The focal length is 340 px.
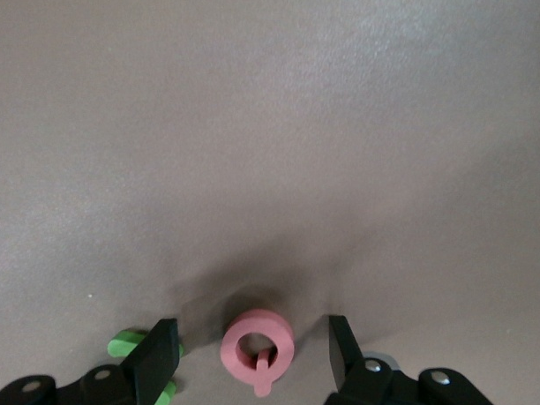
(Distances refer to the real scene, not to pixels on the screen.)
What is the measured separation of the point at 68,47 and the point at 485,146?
0.178 meters

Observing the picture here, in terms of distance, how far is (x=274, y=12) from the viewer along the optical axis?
13.5 centimetres

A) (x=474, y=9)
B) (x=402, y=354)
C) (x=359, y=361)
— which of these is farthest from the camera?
(x=402, y=354)

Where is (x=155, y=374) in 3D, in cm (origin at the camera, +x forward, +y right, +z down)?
(12.6, -4.2, 6.4)

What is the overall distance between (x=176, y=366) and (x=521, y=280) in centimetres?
15.8

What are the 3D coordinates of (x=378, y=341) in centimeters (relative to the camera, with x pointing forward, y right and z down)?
(15.6, 5.0, 6.4)

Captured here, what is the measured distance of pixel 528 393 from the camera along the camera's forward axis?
6.20 inches

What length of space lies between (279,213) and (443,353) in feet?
0.331

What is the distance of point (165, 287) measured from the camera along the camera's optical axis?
0.155m

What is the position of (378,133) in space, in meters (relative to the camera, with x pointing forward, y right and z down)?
(0.141, 0.045, -0.029)

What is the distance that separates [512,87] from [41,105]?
19.6 cm

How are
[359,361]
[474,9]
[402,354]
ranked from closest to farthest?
1. [359,361]
2. [474,9]
3. [402,354]

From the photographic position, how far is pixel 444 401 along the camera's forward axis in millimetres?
90

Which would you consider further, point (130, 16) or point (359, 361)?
point (130, 16)

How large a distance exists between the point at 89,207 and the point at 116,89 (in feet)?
0.172

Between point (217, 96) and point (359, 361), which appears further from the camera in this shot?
point (217, 96)

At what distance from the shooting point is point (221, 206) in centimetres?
14.8

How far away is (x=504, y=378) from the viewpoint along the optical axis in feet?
0.514

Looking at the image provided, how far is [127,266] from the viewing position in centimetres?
15.4

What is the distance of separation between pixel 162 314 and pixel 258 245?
0.056 meters

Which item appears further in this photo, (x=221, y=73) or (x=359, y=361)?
(x=221, y=73)

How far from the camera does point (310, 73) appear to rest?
0.138m

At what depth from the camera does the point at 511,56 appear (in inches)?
5.30
